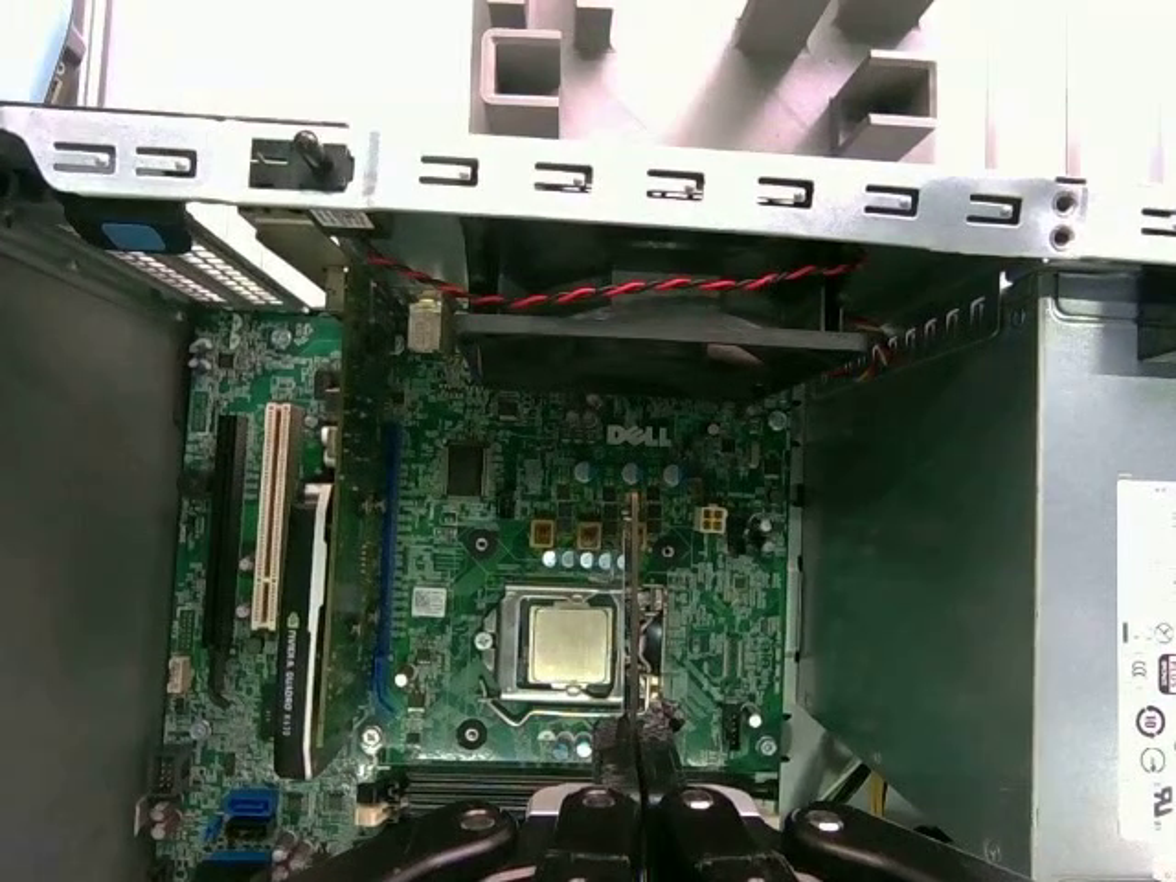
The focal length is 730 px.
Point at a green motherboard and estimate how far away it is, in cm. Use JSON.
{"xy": [471, 638], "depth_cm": 29.0}
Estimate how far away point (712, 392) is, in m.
0.252
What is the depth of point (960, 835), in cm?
18.1
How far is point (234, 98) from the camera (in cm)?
30.8
